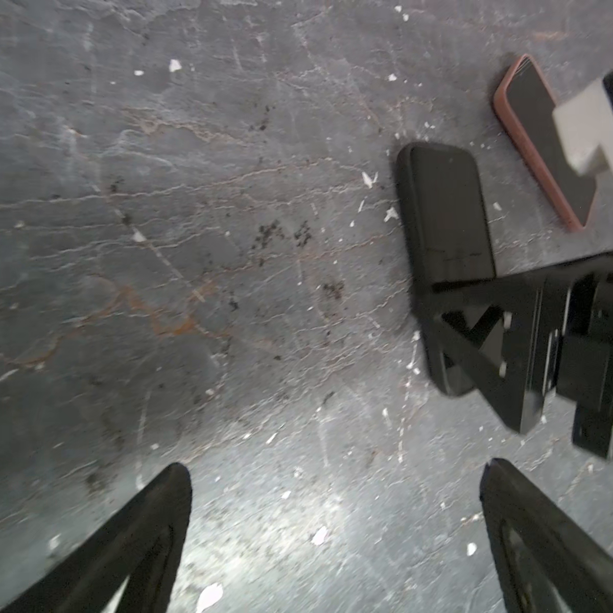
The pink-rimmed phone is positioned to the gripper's right.
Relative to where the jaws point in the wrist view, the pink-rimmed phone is 7 centimeters up.
